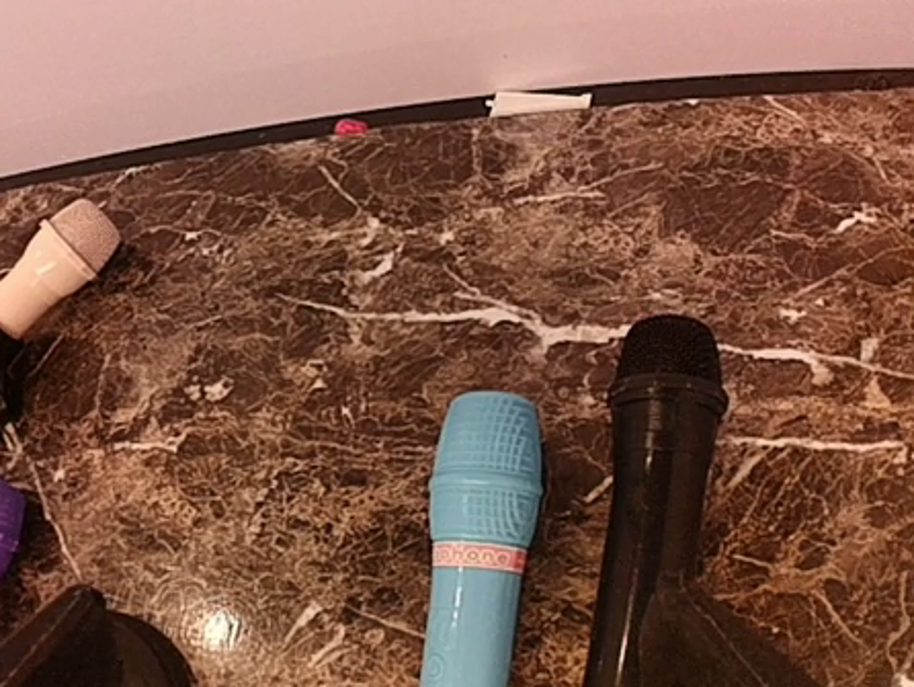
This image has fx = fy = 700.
[request] In the camera's image, would moving the blue microphone near (x=476, y=581) straight to the right head it toward the black microphone near (x=654, y=519)?
Options: yes | no
[reply] yes
[request] If someone meant to list the black microphone near (x=654, y=519) and the blue microphone near (x=476, y=581) from right to left but mistakenly went left to right, which would they name first, the blue microphone near (x=476, y=581) or the black microphone near (x=654, y=519)?
Options: the black microphone | the blue microphone
[reply] the blue microphone
